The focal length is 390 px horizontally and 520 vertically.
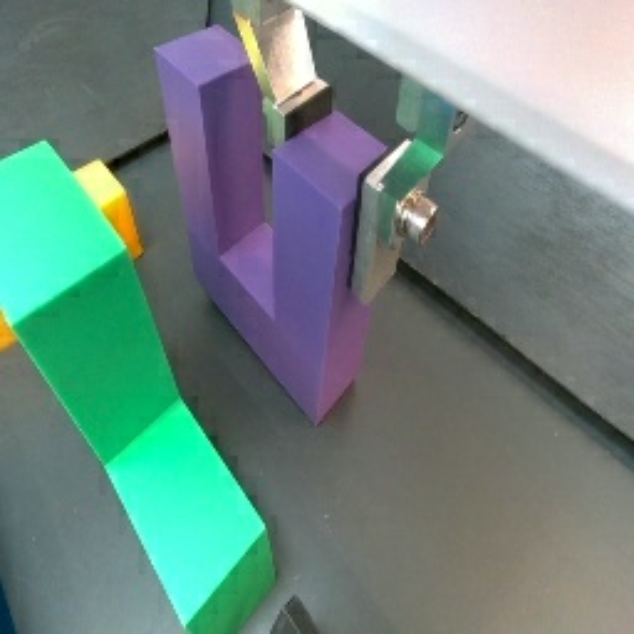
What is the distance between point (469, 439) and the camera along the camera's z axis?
0.608ft

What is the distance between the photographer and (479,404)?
19.5 centimetres

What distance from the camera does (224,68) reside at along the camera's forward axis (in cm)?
16.2

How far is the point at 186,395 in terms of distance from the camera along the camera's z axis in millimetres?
199

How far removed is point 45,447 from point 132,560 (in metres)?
0.066

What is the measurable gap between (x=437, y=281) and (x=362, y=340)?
2.35 inches

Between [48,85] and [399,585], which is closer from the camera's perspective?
[399,585]

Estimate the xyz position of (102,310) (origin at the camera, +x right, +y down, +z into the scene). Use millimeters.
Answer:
(-57, -2, 106)

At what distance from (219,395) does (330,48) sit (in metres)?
0.196

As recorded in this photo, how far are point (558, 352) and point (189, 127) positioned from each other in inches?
7.63

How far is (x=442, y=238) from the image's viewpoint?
22.3cm

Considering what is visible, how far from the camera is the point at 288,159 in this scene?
134mm

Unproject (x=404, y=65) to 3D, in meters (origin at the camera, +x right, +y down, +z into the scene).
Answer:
(0.019, -0.038, 0.076)

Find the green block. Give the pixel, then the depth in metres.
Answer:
(110, 372), 0.116 metres

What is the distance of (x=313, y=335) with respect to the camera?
0.168 m

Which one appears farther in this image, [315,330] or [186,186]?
[186,186]

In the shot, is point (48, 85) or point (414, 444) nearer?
point (414, 444)

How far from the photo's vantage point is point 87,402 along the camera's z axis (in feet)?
0.377
